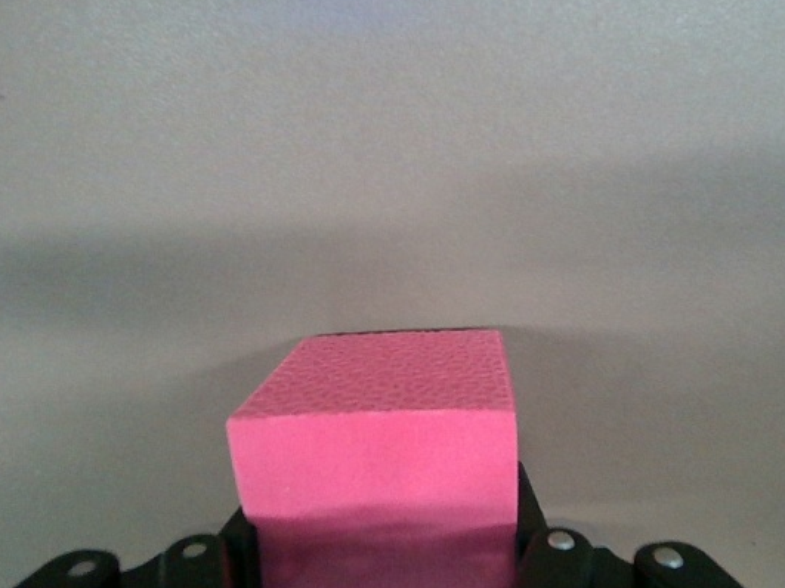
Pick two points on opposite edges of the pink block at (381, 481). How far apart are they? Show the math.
Actual span ≈ 5.6 cm
Edges: (237, 486), (516, 477)
Span in the image = sqrt((516 - 237)^2 + (486 - 477)^2) = 279 px
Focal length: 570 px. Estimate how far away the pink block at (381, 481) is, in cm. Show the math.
Distance from the camera = focal length * actual span / span in the image = 570 * 5.6 / 279 = 11.4 cm
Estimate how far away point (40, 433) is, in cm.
18.4
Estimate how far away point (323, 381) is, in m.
0.13
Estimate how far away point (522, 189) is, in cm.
16.6
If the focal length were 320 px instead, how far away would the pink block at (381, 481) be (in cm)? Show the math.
Distance from the camera = focal length * actual span / span in the image = 320 * 5.6 / 279 = 6.4 cm
